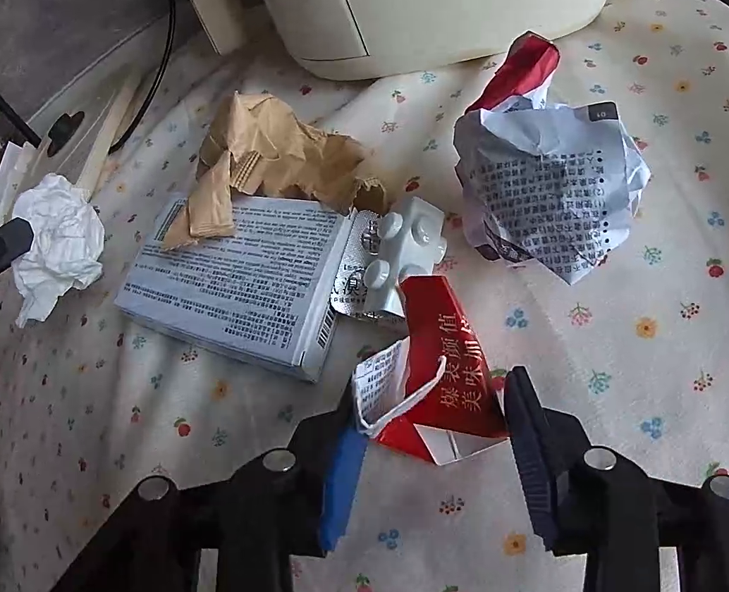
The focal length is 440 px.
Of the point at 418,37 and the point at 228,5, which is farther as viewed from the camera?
the point at 228,5

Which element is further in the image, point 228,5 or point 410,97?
point 228,5

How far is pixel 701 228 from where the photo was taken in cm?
12.3

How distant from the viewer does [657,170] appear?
0.14 m

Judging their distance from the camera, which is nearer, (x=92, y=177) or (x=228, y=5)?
(x=228, y=5)

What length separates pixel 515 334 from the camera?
13.6cm

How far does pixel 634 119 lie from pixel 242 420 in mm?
209

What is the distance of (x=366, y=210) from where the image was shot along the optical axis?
0.16 meters

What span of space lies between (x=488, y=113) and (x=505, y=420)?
86 millimetres

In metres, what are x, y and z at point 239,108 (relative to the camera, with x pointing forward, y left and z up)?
(0.161, 0.054, 0.075)

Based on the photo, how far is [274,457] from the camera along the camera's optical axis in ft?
0.28

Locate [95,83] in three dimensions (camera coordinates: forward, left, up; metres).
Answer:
(0.379, 0.318, 0.227)

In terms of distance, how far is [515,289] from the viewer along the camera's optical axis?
0.467 feet

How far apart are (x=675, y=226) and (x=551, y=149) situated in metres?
0.07

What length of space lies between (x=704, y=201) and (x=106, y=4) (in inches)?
20.56

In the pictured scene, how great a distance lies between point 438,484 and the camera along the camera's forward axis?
0.407ft

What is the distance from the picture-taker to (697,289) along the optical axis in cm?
11.6
